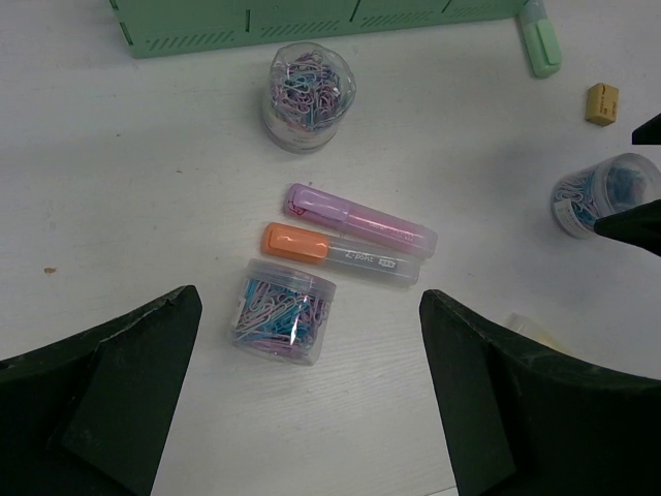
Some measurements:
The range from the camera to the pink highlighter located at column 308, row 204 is 11.3 inches.
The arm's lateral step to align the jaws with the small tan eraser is 9.9 inches right.
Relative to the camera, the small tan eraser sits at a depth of 14.1 inches.
